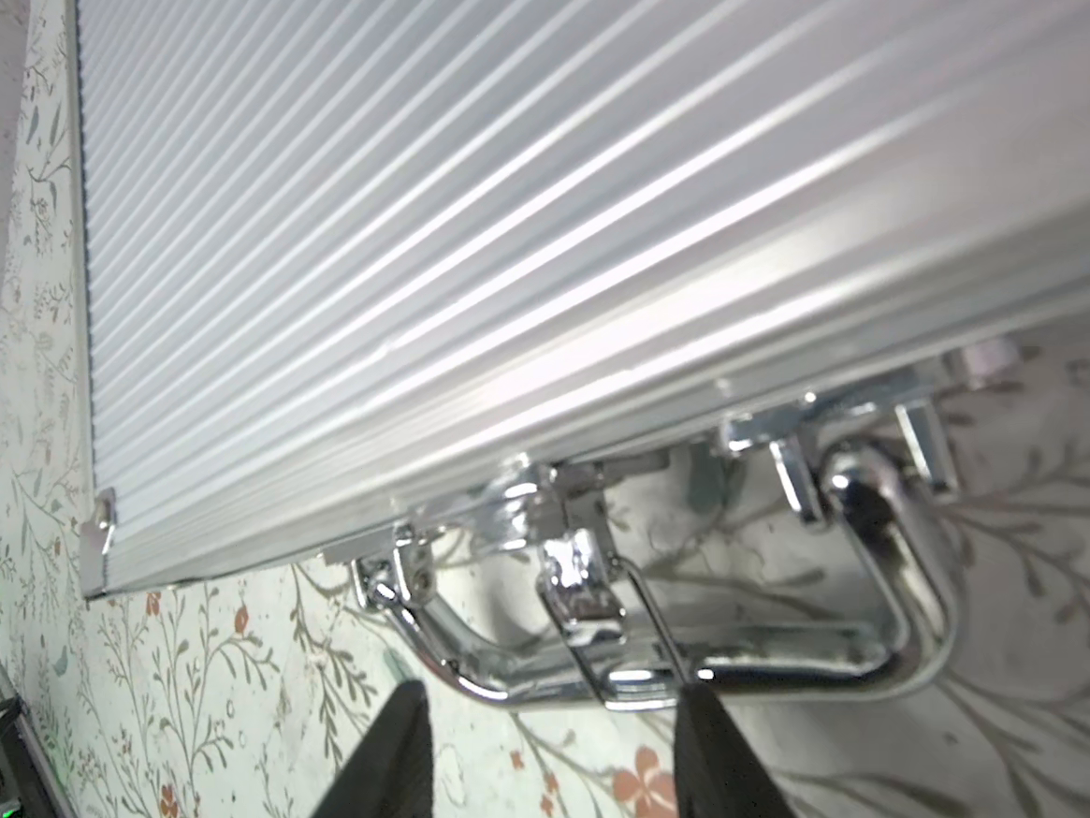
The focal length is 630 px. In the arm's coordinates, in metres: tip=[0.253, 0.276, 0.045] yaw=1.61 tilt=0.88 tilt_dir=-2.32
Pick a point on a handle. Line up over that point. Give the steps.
Handle: at (806, 654)
Spot straight below the gripper: (643, 680)
Offset right in the image ~ 0.027 m
Offset up in the image ~ 0.008 m
Image right, in the arm's axes = (cos(yaw), sin(yaw)) = (cos(1.61), sin(1.61)) = (-0.039, 0.999)
Image up, in the arm's axes = (-sin(yaw), cos(yaw)) = (-0.999, -0.039)
Move = offset right * image right + offset up * image up = 0.027 * (-0.039, 0.999) + 0.008 * (-0.999, -0.039) = (-0.009, 0.027) m
Target = tip + move = (0.253, 0.276) + (-0.009, 0.027) = (0.244, 0.303) m
Length of the move = sqrt((-0.009)**2 + 0.027**2) = 0.028 m
Lined up before moving (within 0.02 m)? 0.028 >= 0.02, so no
